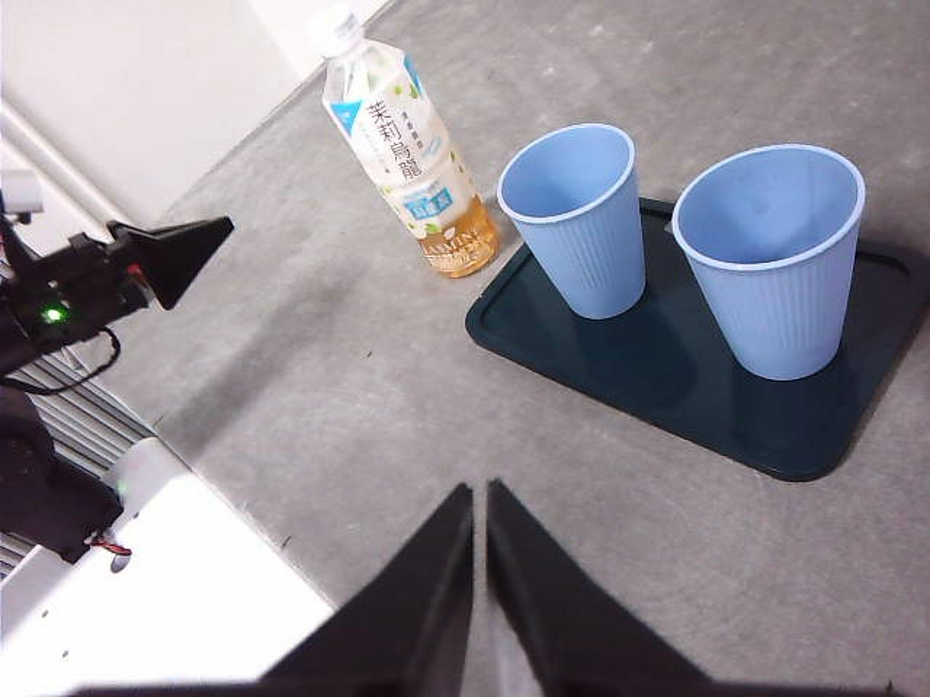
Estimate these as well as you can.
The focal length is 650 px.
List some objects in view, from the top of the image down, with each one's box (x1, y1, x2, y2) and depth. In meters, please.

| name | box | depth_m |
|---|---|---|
| plastic tea bottle | [310, 3, 498, 277] | 0.399 |
| blue plastic cup | [497, 123, 645, 319] | 0.425 |
| blue plastic cup | [673, 144, 866, 380] | 0.362 |
| black tray | [466, 199, 930, 481] | 0.401 |

